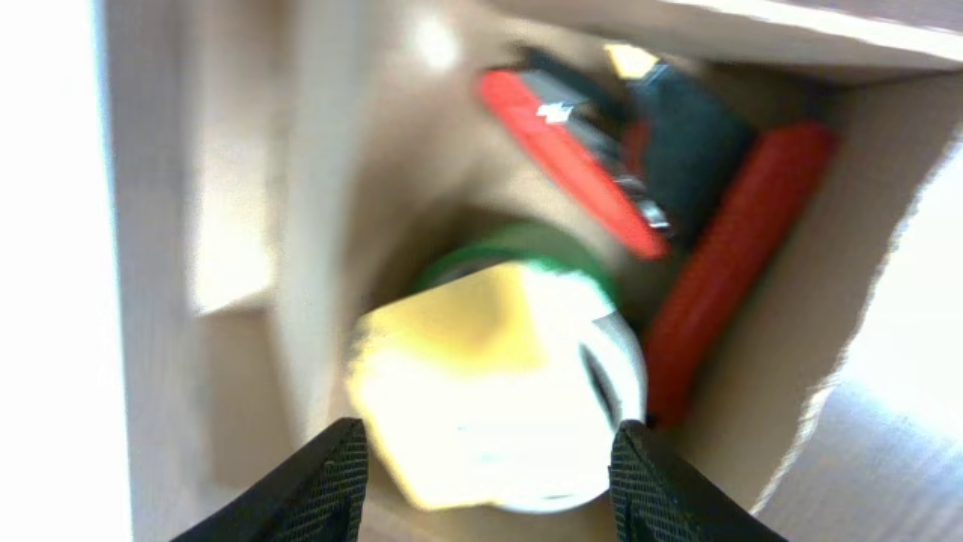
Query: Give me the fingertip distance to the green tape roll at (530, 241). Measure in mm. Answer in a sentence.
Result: The distance from the fingertips to the green tape roll at (530, 241) is 136 mm.
